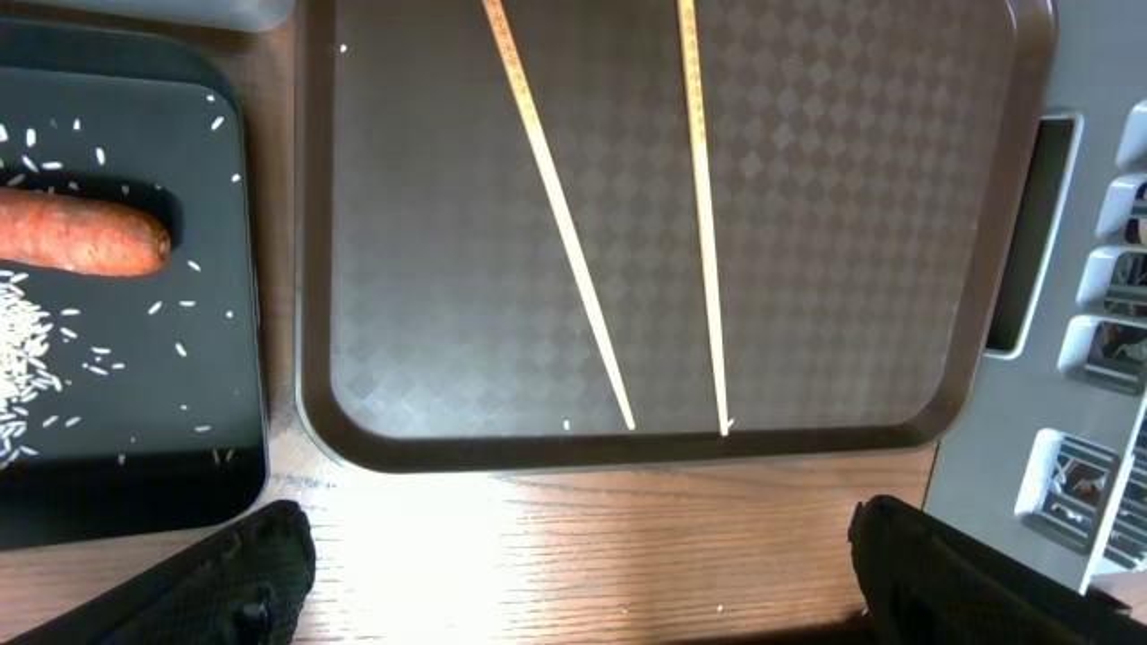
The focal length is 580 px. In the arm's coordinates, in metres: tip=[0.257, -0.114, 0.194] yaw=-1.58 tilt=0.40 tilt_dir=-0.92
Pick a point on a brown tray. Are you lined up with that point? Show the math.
Brown tray: pixel (873, 97)
Going straight down, the gripper lands at: (443, 308)
Gap right in the picture ≈ 0.239 m
Gap up in the picture ≈ 0.110 m
Picture right, in the arm's axes = (cos(yaw), sin(yaw)) = (cos(-1.58), sin(-1.58)) = (-0.009, -1.000)
Picture up, in the arm's axes = (-sin(yaw), cos(yaw)) = (1.000, -0.009)
Move = gap right × picture right + gap up × picture up = 0.239 × (-0.009, -1.000) + 0.110 × (1.000, -0.009) = (0.108, -0.240) m
New position = tip + move = (0.257, -0.114) + (0.108, -0.240) = (0.365, -0.354) m
Distance to move = √(0.108² + (-0.240)²) = 0.263 m
Lined up (within 0.02 m)? 0.263 ≥ 0.02, so no
